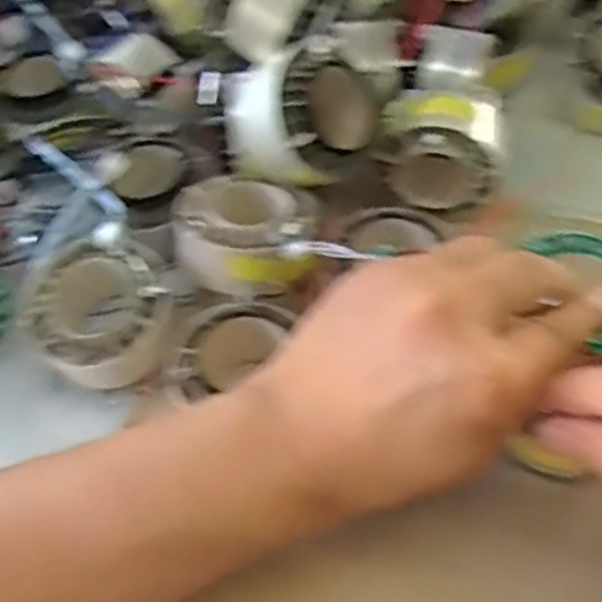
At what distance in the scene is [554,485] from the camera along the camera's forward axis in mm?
341

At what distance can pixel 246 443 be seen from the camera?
0.28 m

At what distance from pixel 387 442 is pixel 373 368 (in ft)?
0.08

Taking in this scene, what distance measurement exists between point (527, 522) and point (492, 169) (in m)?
0.17

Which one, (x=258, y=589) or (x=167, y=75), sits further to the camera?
(x=167, y=75)

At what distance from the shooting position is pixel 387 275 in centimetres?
29.2

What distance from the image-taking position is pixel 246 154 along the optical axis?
0.40 meters

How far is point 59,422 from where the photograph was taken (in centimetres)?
37.4

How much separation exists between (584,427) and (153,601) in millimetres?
162

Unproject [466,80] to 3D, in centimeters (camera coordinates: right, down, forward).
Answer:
(8.5, -11.3, 40.4)

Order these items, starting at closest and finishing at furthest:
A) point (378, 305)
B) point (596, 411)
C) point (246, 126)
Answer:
point (596, 411) < point (378, 305) < point (246, 126)

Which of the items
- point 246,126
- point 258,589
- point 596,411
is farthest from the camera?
point 246,126

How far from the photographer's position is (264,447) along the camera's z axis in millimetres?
280

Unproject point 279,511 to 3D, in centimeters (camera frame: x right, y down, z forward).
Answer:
(-0.8, 7.5, 28.4)

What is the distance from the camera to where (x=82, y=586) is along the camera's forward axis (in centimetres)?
26.8

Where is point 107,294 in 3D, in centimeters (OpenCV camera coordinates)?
(-9.3, -0.3, 37.8)

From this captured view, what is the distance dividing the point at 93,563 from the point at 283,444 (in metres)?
0.07

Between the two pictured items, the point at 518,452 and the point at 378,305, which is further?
the point at 518,452

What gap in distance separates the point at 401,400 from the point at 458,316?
3.4 centimetres

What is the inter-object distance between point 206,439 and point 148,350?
0.284 feet

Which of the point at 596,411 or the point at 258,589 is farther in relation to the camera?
the point at 258,589

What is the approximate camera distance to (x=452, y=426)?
0.858 feet

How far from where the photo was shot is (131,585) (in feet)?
0.91
